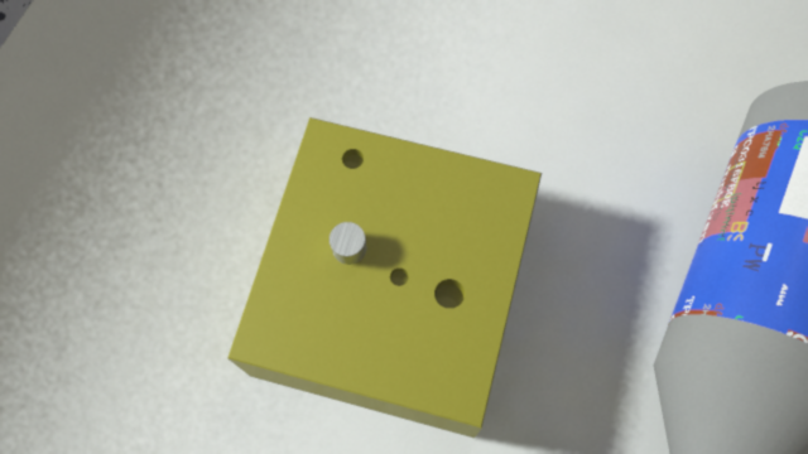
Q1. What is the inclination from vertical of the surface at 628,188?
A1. 90 deg

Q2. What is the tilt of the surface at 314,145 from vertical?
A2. 90 deg

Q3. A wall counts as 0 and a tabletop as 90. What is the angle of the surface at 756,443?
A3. 61 deg

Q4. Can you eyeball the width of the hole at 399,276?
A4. 0.6 centimeters

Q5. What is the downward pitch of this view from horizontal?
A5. 71 deg

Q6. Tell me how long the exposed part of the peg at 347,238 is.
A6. 1.0 centimeters

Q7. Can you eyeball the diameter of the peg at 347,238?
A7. 1.1 centimeters

